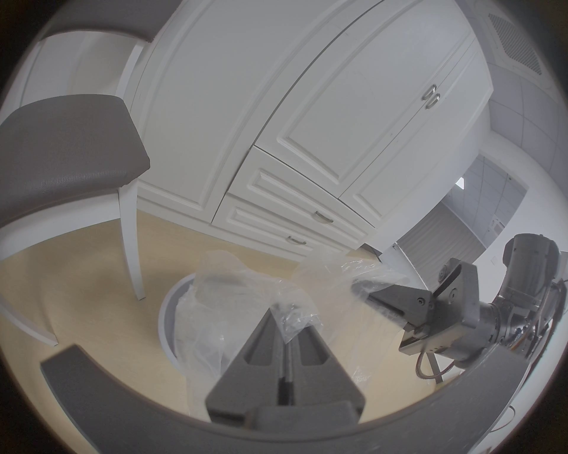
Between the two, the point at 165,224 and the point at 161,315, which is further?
the point at 165,224

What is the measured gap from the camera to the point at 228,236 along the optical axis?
680 millimetres

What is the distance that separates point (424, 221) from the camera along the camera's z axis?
4.723m

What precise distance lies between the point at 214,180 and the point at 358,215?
0.646 meters

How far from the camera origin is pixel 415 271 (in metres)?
4.663

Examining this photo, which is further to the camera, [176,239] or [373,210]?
[373,210]

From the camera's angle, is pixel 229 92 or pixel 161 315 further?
pixel 229 92

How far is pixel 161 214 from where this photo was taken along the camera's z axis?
0.530 metres

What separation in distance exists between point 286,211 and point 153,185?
51.6cm

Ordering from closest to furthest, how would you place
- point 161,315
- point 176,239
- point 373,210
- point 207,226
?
point 161,315 → point 176,239 → point 207,226 → point 373,210

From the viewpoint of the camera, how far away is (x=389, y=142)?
0.467 m

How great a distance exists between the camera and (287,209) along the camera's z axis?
1.970 ft

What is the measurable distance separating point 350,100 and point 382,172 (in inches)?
13.08

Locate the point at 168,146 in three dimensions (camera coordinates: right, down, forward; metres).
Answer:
(-0.352, -0.248, 0.365)

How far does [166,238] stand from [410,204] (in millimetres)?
2306

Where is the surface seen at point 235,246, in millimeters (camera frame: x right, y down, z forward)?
(-231, 91, 711)

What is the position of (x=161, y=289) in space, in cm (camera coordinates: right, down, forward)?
(-38.6, 19.8, 38.6)

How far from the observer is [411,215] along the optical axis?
171.9 centimetres

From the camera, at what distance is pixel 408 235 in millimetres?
5140

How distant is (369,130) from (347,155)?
0.396 ft

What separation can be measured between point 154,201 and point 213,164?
0.956 ft

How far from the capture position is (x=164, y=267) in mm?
439

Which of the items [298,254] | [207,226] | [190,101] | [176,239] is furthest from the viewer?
[298,254]
